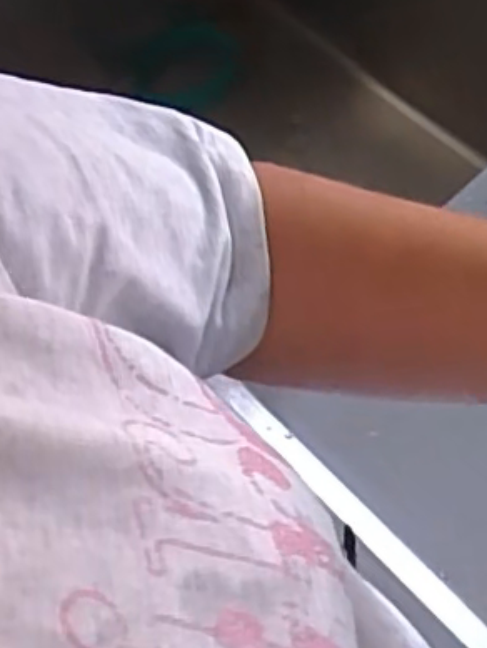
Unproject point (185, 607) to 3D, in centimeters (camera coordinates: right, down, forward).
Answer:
(-1.3, 6.6, 23.2)

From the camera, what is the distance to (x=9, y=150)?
0.29m

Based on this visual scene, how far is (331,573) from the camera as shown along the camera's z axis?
0.874 ft

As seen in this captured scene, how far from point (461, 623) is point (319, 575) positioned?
279mm

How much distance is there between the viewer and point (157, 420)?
10.05 inches

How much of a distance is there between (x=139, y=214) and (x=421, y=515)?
0.30 meters

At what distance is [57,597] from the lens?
217 millimetres

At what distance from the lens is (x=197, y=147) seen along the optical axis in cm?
37.3

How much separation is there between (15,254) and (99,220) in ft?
0.12

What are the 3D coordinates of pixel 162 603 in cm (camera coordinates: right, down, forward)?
(-1.8, 6.4, 23.0)

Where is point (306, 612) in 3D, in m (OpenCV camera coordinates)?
(0.016, 0.073, 0.249)

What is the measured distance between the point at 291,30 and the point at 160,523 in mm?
1066

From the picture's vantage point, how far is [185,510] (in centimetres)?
24.3

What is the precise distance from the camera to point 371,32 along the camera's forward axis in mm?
1152

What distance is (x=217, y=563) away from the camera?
0.24 meters

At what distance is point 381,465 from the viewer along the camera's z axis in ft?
1.84

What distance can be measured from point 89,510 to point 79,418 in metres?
0.02

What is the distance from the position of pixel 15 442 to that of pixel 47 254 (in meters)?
0.08
